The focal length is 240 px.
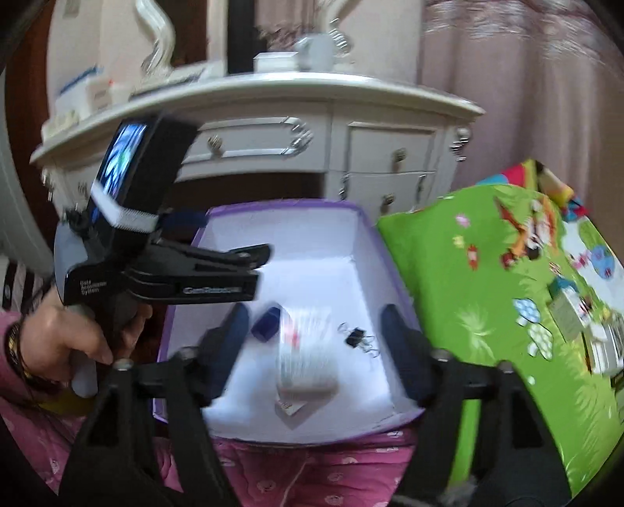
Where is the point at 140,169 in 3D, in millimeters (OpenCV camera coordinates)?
(-78, -34, 83)

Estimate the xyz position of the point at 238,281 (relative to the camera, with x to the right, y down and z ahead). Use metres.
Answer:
(-0.043, 0.021, 0.129)

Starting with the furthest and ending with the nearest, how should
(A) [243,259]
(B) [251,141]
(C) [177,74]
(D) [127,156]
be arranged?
(C) [177,74], (B) [251,141], (A) [243,259], (D) [127,156]

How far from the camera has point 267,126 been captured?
0.405m

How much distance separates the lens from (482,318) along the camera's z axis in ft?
0.657

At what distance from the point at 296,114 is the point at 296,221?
0.202 metres

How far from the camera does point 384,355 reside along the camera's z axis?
27.8 centimetres

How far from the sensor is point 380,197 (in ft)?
1.684

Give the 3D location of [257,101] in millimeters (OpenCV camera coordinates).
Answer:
(-102, -258, 368)

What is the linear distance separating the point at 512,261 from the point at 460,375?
1.025ft

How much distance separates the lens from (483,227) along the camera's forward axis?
258 mm

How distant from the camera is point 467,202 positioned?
0.276m

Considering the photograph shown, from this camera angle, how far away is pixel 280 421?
8.38 inches

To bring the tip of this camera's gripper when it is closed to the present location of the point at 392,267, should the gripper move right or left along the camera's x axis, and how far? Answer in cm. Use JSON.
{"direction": "right", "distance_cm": 8.6}

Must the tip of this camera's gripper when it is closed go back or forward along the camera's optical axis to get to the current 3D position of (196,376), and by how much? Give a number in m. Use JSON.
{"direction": "back", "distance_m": 0.060}

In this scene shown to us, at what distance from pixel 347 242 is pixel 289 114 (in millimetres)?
257

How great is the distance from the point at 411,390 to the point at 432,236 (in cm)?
21.9

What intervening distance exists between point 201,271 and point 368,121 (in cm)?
40.7

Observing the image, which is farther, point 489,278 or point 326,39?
point 326,39

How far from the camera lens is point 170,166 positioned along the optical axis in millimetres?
97

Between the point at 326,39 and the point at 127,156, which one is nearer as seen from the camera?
the point at 127,156

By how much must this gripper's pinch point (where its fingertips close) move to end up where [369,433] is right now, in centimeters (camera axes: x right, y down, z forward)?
(3.9, 10.3, 0.4)

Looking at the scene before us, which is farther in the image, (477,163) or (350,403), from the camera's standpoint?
(477,163)

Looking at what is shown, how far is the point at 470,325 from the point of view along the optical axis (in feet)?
0.640

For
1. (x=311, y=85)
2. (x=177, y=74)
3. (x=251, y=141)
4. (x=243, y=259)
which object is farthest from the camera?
(x=177, y=74)

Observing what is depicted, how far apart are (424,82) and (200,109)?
2.553 ft

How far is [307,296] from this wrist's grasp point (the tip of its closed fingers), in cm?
22.9
